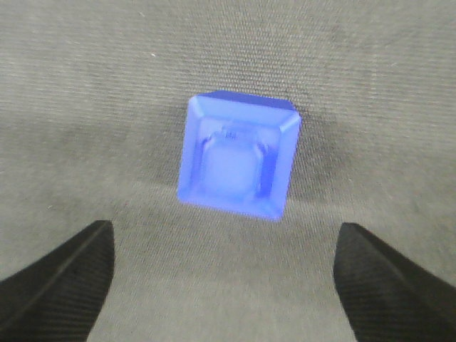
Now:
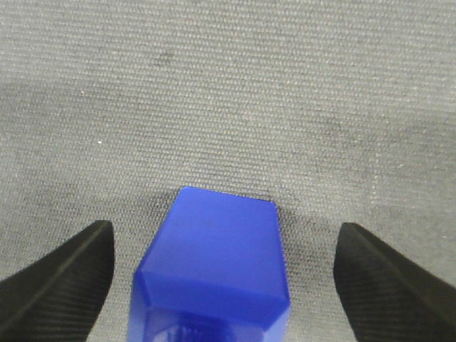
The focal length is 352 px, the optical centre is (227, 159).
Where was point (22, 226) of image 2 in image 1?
[89, 128]
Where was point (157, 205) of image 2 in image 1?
hidden
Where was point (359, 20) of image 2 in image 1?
out of view
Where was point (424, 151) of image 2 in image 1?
[413, 50]
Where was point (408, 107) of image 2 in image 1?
[398, 14]
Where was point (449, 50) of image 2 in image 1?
out of view
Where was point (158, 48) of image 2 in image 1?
out of view
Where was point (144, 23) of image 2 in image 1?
out of view
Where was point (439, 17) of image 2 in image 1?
out of view
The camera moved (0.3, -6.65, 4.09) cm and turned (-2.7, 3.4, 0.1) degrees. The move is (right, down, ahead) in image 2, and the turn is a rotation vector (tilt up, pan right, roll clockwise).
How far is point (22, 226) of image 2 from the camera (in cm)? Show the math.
Match in image 1: (89, 128)
Lens distortion: small
Corrected for the turn = (89, 128) rotated by (2.7, -3.4, -0.1) degrees = (63, 110)
Disparity in y = 110 - 226 = -116 px
Pixels from centre = 110 - 159 = -49 px
Depth = (focal length · move down - pixels from centre · move ahead) / disparity = (352 · (-6.65) - (-49) · 4.09) / (-116) = (-2340.8 - (-200.41)) / (-116) = -2140.39 / (-116) = 18.5 cm
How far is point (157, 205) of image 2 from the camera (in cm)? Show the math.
Match in image 1: hidden, so can't triangulate
Estimated depth ≈ 17.9 cm
